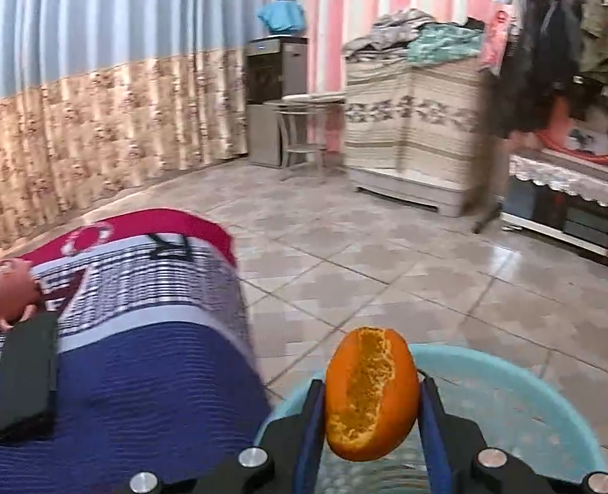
The nearer to the camera, of the tiled floor located at 430,283 and the light-blue basket located at 562,409, is the light-blue basket.
The bed located at 141,379 lies at roughly 0.9 ft from the camera.
When the spot at pixel 320,29 and the spot at pixel 424,276 are compared by camera distance, the farther is the spot at pixel 320,29.
When the spot at pixel 319,170 and the spot at pixel 473,147 are compared by camera distance, the farther is the spot at pixel 319,170.
The spot at pixel 438,286 sits 4.2 ft from the camera.
